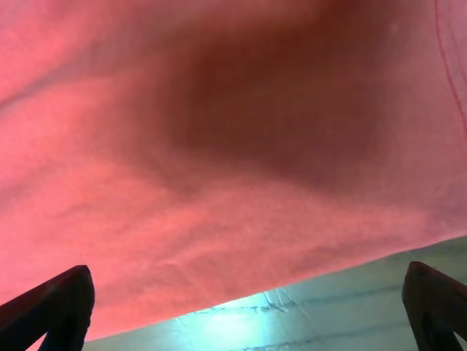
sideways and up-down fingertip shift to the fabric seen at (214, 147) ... left 2 cm, then up 2 cm
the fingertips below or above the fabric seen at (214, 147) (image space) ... below
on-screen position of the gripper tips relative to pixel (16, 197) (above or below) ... below
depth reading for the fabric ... 15 cm
